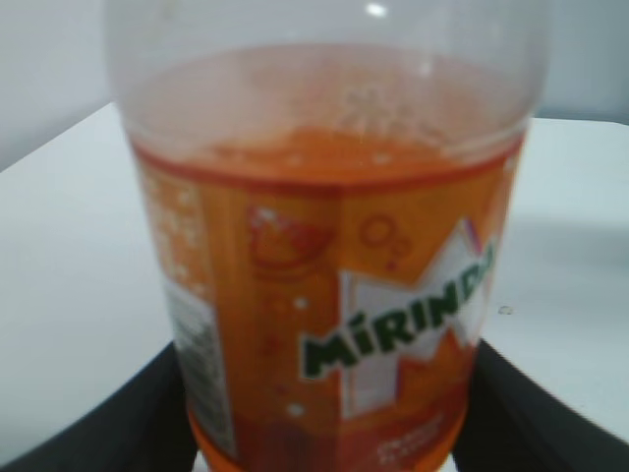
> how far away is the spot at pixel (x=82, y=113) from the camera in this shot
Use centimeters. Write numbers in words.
fifty-four centimetres
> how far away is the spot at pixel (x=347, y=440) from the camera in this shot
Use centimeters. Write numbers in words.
eight centimetres
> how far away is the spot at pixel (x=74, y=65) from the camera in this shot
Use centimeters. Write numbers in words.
fifty-two centimetres
